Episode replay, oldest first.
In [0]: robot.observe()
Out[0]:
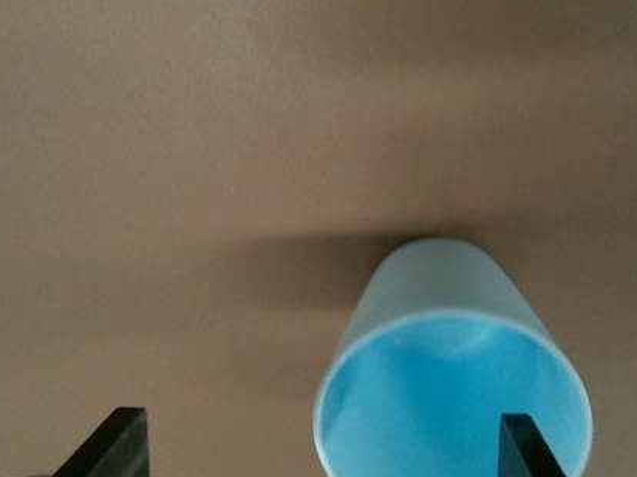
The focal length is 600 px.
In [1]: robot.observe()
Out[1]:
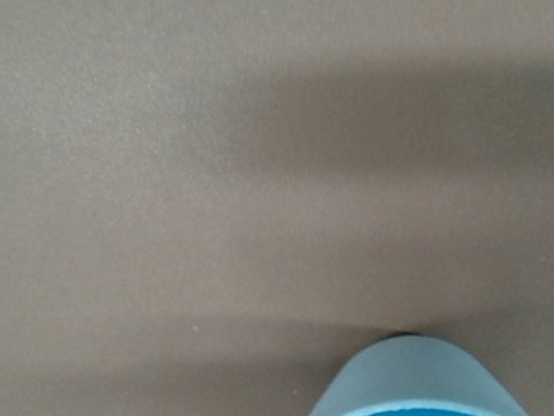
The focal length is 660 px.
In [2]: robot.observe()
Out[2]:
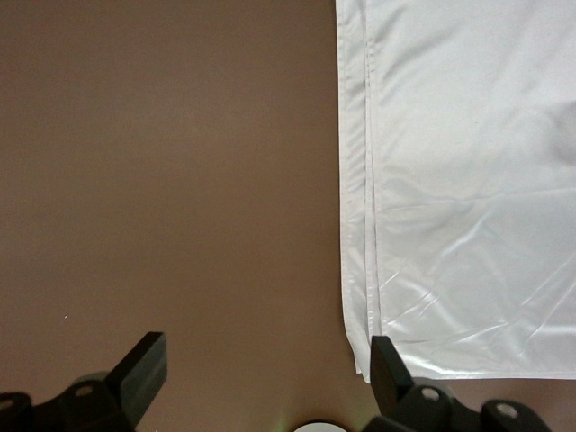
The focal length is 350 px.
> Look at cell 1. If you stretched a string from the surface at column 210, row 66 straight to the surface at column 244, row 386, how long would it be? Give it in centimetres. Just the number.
10.4
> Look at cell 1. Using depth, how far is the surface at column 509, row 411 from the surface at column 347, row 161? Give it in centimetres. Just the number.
9.4
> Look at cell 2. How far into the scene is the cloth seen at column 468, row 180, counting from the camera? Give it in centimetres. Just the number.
55.7
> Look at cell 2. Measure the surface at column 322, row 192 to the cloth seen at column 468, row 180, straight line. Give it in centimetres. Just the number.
23.4
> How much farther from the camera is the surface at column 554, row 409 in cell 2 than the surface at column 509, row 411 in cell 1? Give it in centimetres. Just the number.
50.4
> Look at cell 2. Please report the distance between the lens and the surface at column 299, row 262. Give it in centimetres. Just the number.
60.5
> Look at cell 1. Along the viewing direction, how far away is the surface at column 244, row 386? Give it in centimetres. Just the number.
22.0
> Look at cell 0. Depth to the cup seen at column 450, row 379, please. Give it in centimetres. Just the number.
24.0
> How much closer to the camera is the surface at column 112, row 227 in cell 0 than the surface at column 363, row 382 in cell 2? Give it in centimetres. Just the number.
39.7
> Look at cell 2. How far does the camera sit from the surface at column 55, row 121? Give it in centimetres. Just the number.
57.0
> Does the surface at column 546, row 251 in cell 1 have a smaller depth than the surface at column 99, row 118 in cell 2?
Yes.
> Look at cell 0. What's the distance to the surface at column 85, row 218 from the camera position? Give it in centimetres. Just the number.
25.6
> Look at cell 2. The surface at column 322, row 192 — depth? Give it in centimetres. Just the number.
57.5
